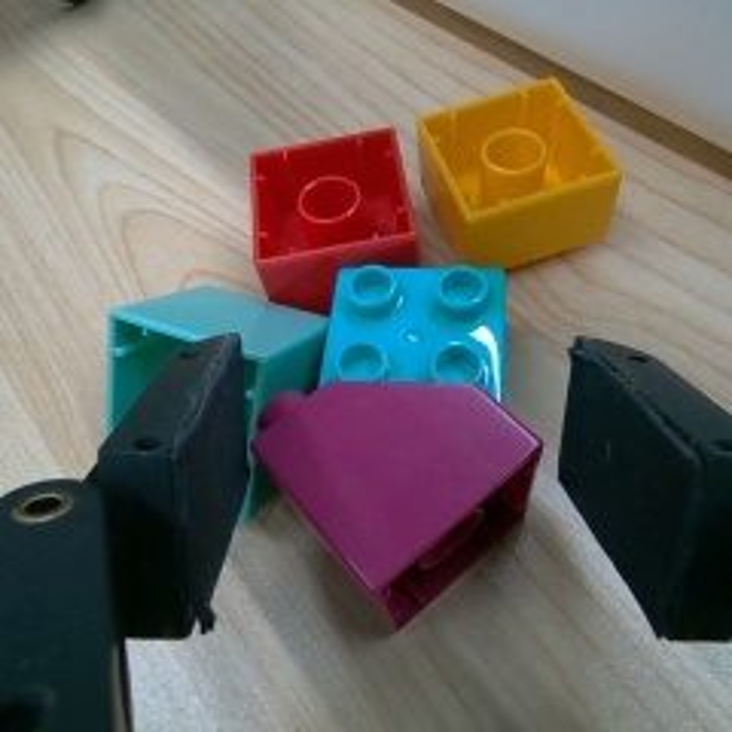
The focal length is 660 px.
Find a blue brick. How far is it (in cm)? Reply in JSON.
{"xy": [416, 327], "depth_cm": 11.7}
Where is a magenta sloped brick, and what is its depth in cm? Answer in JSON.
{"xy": [401, 489], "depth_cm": 9.1}
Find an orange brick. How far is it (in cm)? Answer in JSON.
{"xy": [520, 166], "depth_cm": 13.9}
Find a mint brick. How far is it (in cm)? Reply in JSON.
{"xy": [236, 318], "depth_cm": 12.2}
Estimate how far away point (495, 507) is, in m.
0.112
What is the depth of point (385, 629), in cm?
11.2
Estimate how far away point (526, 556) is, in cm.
11.4
